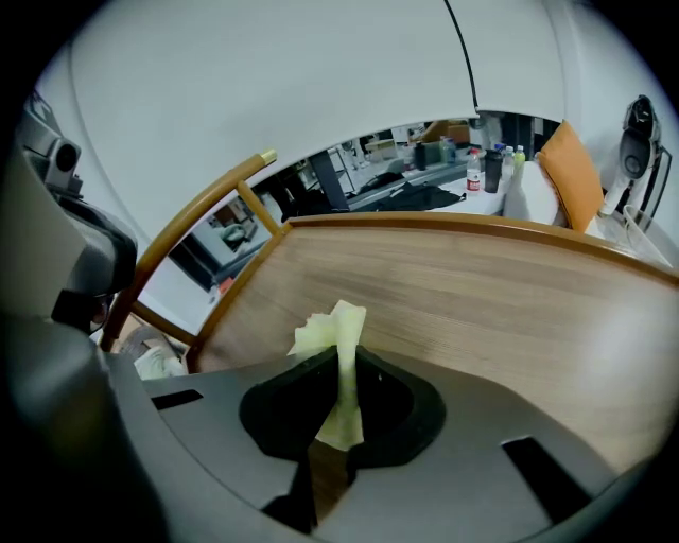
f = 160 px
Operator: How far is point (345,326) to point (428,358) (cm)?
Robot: Best guess: 6 centimetres.
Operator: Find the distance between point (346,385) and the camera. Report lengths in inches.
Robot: 4 inches, roughly.
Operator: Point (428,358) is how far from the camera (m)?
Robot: Depth: 0.09 metres.
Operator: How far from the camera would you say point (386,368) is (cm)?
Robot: I'd say 7 centimetres.
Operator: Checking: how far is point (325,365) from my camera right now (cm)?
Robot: About 8 centimetres.
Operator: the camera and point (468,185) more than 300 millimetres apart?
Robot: yes
